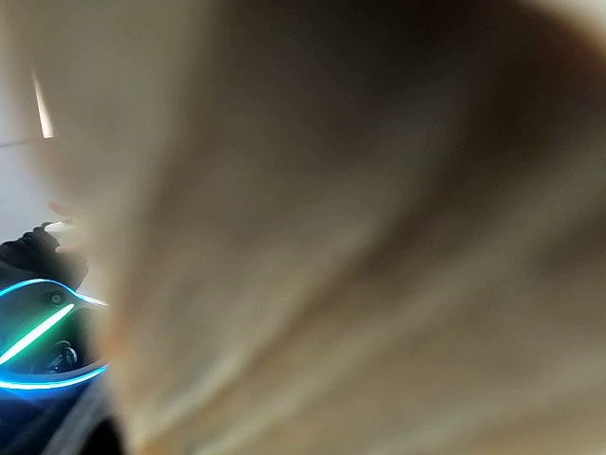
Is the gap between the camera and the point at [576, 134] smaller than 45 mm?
No.
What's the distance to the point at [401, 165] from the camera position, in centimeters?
9.3 cm or so.
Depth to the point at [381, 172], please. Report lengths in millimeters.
The point at [381, 172] sits about 96 mm away.
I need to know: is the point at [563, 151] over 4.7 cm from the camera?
Yes.
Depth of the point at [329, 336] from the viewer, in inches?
About 4.3 in.
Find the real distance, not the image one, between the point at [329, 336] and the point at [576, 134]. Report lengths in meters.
They're about 0.096 m apart.
